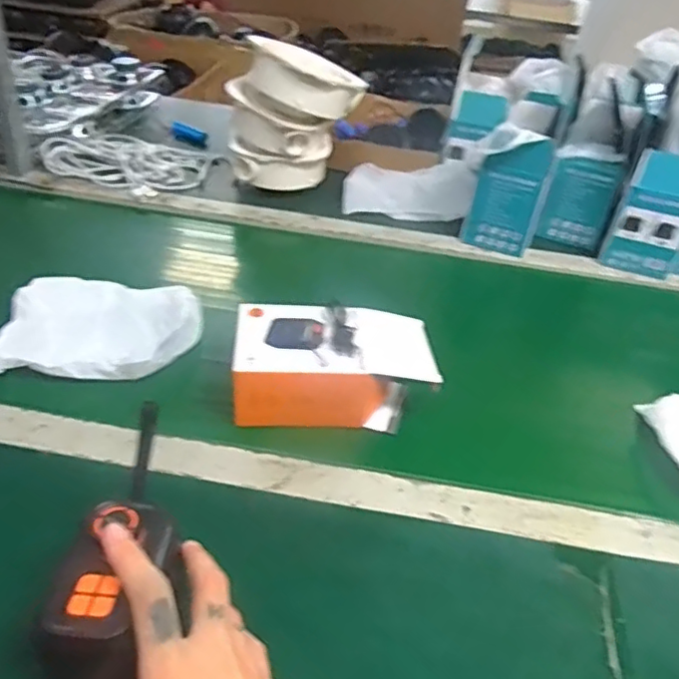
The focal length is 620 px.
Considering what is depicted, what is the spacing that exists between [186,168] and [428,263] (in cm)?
39.4

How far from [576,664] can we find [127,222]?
778 mm

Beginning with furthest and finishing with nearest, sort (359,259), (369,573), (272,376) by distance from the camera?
1. (359,259)
2. (272,376)
3. (369,573)

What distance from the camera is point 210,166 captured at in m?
0.96

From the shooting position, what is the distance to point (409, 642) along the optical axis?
15.29 inches

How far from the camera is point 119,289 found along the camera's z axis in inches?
26.01

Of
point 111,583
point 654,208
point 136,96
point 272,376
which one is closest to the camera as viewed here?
point 111,583

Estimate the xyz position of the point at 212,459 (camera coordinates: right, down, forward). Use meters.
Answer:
(-0.102, 0.097, 0.499)

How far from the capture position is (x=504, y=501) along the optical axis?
0.49m

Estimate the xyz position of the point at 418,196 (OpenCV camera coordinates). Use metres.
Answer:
(0.112, -0.202, 0.888)

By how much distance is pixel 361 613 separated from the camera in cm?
40.5

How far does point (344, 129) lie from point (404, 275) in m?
0.29

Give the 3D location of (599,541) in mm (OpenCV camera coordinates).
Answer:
(196, 152, 463)

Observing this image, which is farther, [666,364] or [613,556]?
[666,364]

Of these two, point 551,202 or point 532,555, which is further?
point 551,202

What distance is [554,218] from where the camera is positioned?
2.812ft

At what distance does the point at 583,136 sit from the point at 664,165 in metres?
0.16

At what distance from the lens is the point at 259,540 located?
44.0 centimetres

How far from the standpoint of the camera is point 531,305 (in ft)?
2.94

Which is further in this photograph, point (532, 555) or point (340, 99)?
point (340, 99)

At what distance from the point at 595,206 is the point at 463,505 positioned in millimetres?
533

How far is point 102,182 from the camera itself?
89.5 centimetres

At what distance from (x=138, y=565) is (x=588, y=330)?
2.452 feet
